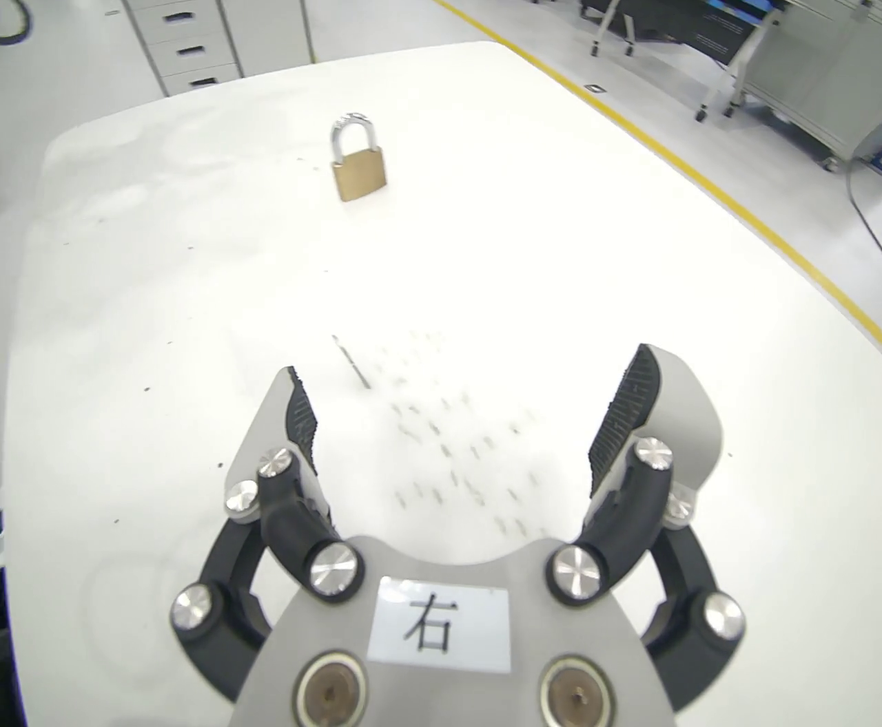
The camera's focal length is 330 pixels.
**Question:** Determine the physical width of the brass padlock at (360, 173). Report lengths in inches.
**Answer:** About 1.6 in

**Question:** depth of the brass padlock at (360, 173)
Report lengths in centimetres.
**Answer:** About 27.4 cm

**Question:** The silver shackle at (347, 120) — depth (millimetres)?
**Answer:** About 247 mm

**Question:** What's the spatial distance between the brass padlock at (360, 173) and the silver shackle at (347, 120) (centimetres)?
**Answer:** About 3.9 cm

